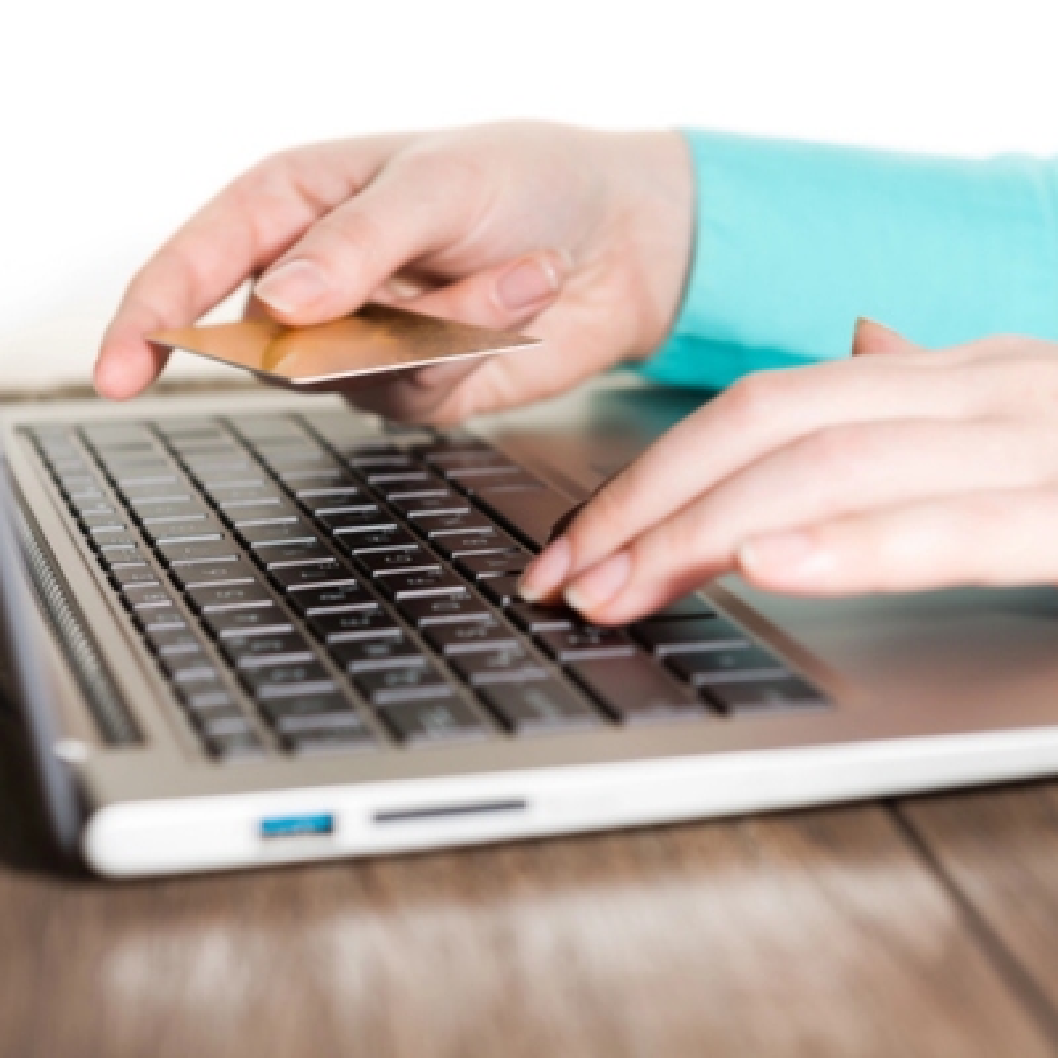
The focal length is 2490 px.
<question>Length of the gold credit card at pixel (x=342, y=345) (longest side) in cm?</question>
<answer>I'd guess 8.8 cm.</answer>
<question>Which one's nearer, the laptop keyboard at pixel (x=368, y=588) or the gold credit card at pixel (x=342, y=345)?</question>
<answer>The laptop keyboard is nearer.</answer>
<question>Say the depth of the laptop key at pixel (x=636, y=689). Answer in cm.</question>
<answer>I'd say 44.0 cm.</answer>
<question>If you measured the laptop key at pixel (x=636, y=689) with a tape, what would you get along its longest side in cm?</question>
<answer>Estimated 2.6 cm.</answer>
